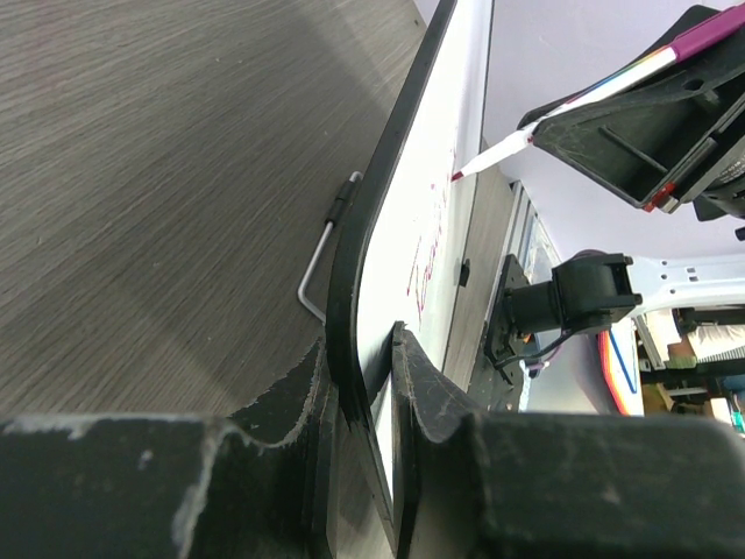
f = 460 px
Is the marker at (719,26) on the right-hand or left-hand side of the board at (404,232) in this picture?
right
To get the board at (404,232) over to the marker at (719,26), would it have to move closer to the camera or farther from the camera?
farther
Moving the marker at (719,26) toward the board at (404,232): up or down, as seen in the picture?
down
